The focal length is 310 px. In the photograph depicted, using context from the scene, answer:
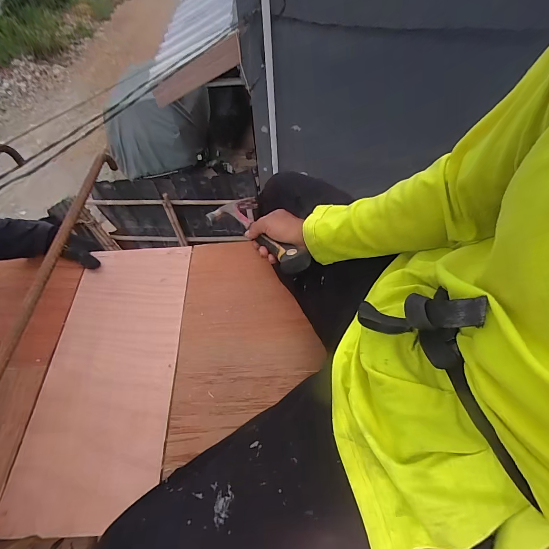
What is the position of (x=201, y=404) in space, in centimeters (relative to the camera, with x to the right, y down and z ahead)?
(-12.0, 21.5, 49.9)

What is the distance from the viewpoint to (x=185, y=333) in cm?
57.4

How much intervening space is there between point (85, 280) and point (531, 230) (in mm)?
720

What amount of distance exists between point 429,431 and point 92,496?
46.7 centimetres

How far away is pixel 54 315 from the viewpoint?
0.609 meters

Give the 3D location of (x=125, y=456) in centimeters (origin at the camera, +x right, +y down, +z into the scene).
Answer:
(-22.6, 27.8, 46.0)

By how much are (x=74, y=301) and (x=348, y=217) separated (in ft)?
1.833

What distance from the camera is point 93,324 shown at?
0.594 m

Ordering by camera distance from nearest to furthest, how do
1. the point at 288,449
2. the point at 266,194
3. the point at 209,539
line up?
1. the point at 209,539
2. the point at 288,449
3. the point at 266,194

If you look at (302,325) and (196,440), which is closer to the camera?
(196,440)

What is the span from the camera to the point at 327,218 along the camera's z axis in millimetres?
465

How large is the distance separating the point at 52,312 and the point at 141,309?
17.6 cm

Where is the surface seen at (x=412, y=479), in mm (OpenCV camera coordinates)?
(128, 189, 276)

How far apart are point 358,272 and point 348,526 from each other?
0.305m

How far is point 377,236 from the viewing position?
0.420 meters

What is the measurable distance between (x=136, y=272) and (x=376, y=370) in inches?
21.13

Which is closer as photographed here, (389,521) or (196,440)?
(389,521)

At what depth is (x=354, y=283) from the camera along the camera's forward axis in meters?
0.458

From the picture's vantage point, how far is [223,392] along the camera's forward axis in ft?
1.669

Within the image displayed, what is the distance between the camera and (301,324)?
1.874 ft

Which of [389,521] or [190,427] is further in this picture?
[190,427]

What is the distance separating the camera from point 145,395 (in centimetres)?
51.5

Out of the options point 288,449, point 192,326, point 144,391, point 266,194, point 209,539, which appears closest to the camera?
point 209,539
